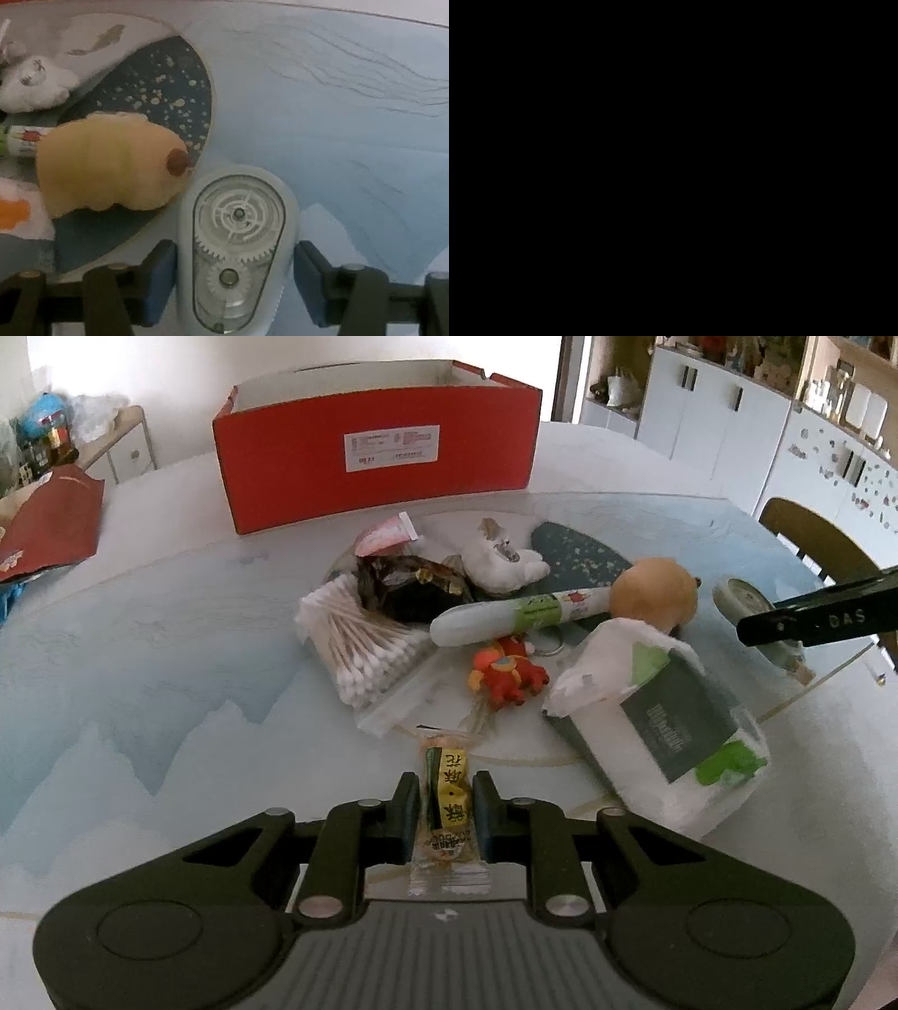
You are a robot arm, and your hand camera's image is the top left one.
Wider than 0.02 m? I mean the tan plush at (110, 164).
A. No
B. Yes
B. Yes

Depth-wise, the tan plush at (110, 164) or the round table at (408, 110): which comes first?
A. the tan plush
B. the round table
A. the tan plush

